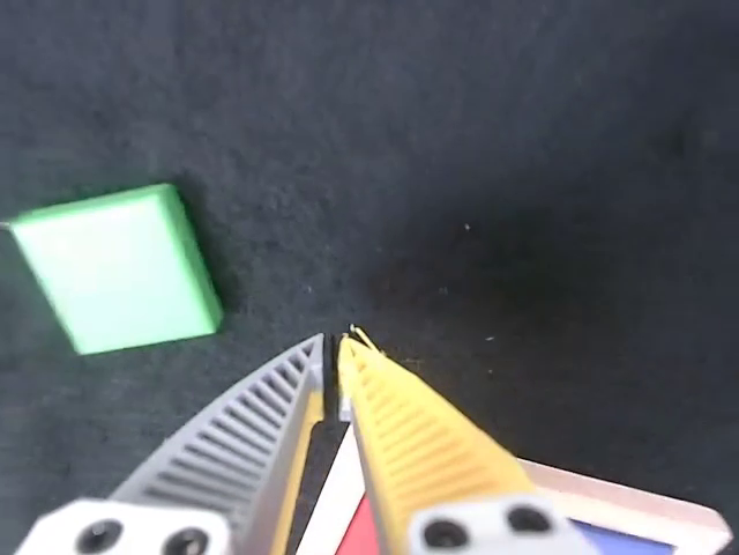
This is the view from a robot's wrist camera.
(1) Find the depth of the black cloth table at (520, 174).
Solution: ~11.3cm.
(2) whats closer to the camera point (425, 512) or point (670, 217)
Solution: Point (425, 512).
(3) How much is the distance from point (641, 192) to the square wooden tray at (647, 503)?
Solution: ~9.7cm.
